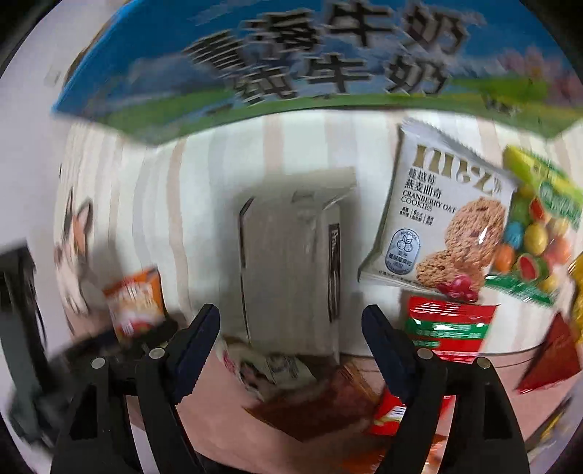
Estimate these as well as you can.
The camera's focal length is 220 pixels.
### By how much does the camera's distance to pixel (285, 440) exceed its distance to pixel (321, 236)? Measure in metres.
0.027

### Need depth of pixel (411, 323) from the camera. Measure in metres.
0.112

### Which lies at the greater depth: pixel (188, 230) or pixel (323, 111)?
pixel (188, 230)

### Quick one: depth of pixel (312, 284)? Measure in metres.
0.129

